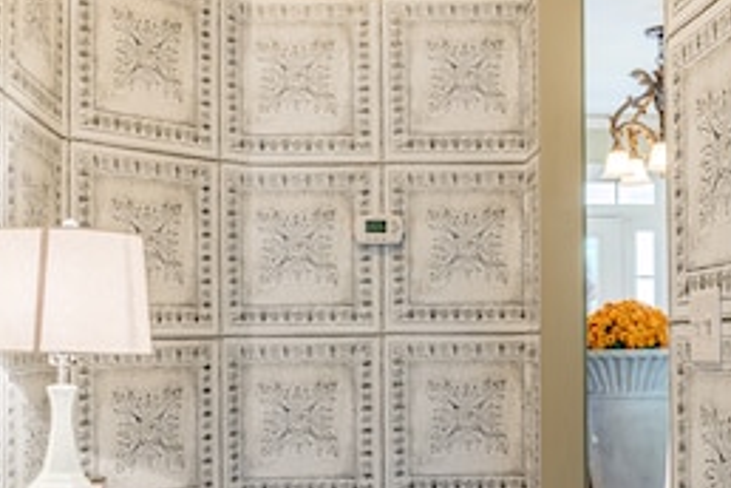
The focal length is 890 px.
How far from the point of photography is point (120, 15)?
2689 millimetres

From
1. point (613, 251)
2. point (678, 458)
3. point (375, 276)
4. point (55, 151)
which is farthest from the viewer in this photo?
point (613, 251)

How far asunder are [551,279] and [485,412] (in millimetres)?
489

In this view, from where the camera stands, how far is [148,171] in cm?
269

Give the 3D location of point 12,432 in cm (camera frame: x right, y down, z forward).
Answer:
(-83, 44, 203)

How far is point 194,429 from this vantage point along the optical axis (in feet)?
8.90

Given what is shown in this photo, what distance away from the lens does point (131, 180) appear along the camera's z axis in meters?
2.65

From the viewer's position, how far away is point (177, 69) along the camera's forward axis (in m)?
2.80

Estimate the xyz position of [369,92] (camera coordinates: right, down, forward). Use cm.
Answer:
(1, -49, 298)

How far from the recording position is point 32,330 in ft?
5.57

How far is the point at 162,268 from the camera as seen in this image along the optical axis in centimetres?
269

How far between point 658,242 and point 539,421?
193 inches

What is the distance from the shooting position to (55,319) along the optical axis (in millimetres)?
1712

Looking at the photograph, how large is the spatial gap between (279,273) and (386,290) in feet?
1.17

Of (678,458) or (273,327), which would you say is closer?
(678,458)

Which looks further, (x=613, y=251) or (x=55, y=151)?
(x=613, y=251)

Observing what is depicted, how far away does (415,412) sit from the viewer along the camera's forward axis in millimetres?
2894

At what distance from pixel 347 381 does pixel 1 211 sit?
1284 mm

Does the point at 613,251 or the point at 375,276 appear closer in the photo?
the point at 375,276

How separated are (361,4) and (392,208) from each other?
686 mm

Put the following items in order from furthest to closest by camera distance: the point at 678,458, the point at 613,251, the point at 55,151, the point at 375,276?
the point at 613,251, the point at 375,276, the point at 55,151, the point at 678,458

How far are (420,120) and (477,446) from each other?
3.58ft

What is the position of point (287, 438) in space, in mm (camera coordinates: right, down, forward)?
(-256, 636, 2847)
